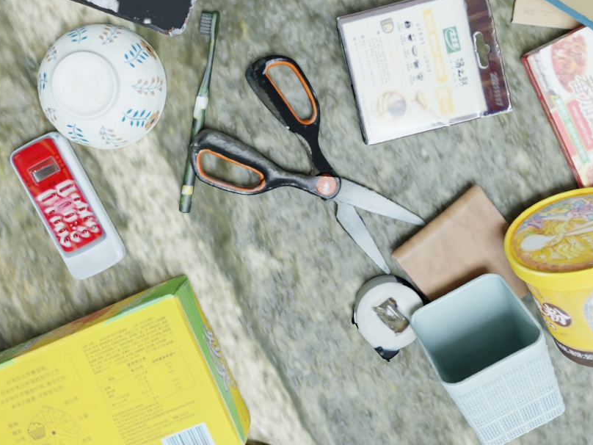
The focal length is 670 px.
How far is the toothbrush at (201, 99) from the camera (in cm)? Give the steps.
Opposite edges: (211, 10), (187, 212)
Real size parallel to the image plane ≈ 18.5 cm
Size in the image = √((211 - 187)² + (212 - 10)²) = 203 px
Distance = focal length · real size / size in the image = 670 · 18.5 / 203 = 61.1 cm
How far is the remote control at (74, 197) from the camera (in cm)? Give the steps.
Opposite edges: (31, 140), (103, 271)
Real size parallel to the image plane ≈ 13.8 cm
Size in the image = √((103 - 31)² + (271 - 140)²) = 149 px
Distance = focal length · real size / size in the image = 670 · 13.8 / 149 = 62.1 cm
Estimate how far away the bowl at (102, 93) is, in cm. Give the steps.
Opposite edges: (37, 85), (167, 85)
Real size parallel to the image plane ≈ 11.4 cm
Size in the image = 167 - 37 = 130 px
Distance = focal length · real size / size in the image = 670 · 11.4 / 130 = 58.8 cm
